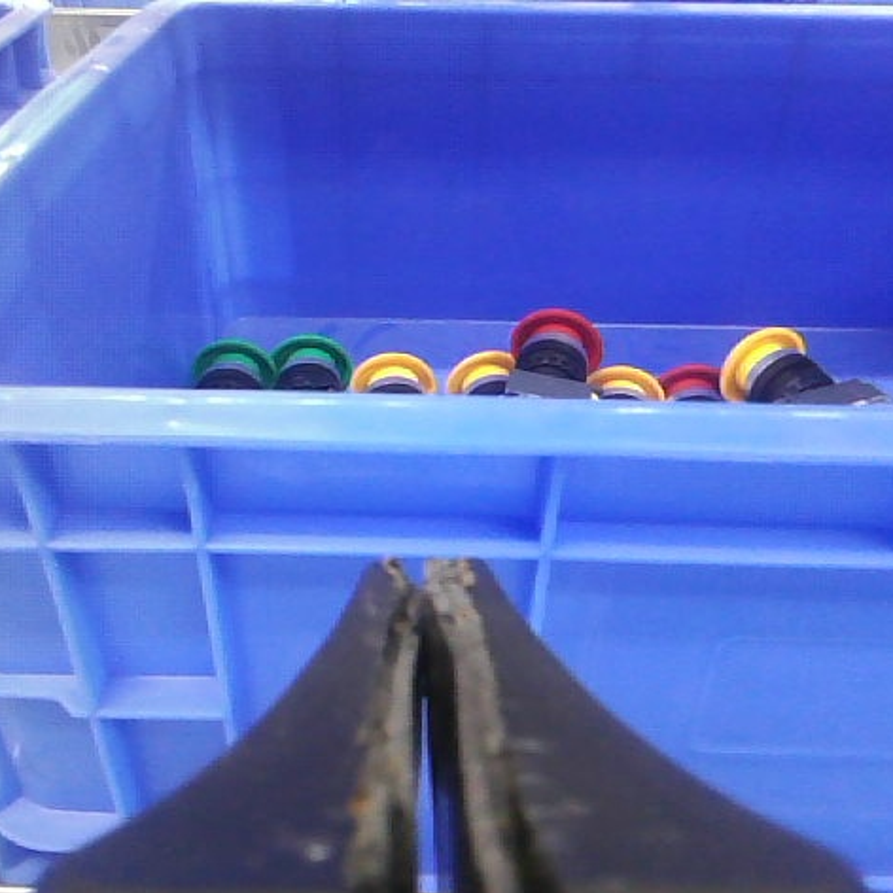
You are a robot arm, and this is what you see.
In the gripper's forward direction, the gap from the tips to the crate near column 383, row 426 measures 4.6 cm.
